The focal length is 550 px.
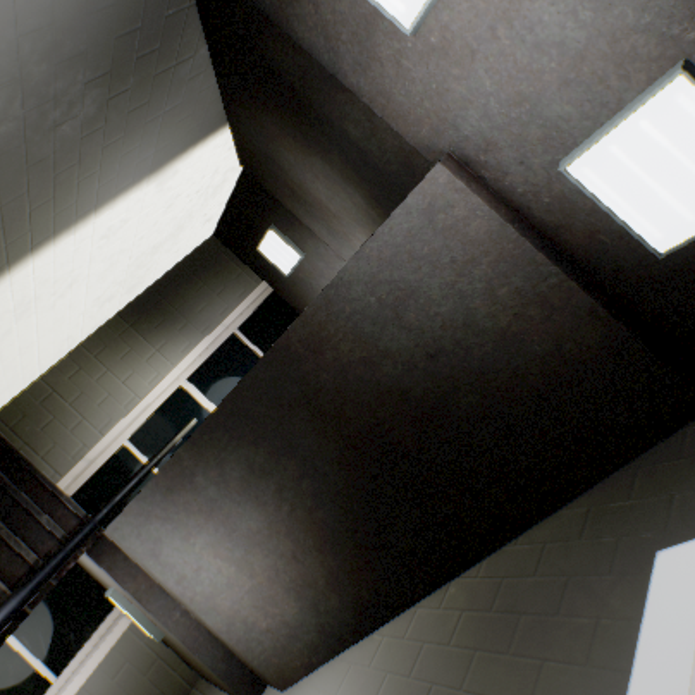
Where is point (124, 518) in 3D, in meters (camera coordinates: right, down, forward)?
(-1.39, 1.03, 3.50)

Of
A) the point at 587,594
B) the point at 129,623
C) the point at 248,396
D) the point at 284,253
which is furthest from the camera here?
the point at 284,253

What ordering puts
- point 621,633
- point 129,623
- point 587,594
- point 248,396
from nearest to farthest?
point 621,633 < point 587,594 < point 248,396 < point 129,623

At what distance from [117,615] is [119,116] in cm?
444

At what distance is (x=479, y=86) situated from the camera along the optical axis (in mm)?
2003

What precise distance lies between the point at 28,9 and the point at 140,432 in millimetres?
4645

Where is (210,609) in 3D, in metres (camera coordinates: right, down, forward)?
(-0.86, 1.59, 3.62)

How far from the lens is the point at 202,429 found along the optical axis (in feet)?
10.1

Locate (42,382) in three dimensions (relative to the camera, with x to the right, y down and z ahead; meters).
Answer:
(-3.04, 0.32, 5.39)

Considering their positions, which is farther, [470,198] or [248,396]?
[248,396]

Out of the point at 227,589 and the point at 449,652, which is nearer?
the point at 449,652

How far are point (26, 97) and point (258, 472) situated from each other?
7.08 ft

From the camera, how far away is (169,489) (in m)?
3.31

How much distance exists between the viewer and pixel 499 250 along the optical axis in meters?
2.31

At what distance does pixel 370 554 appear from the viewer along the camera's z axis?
3133 millimetres

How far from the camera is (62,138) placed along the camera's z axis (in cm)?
262

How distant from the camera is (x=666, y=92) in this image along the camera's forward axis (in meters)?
1.68

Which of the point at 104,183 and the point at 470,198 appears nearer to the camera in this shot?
the point at 470,198

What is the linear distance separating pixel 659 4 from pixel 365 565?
283 centimetres

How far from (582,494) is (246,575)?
1.94m

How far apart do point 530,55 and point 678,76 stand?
46 centimetres

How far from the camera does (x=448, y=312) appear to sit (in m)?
2.47

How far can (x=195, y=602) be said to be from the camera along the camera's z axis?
11.9 ft
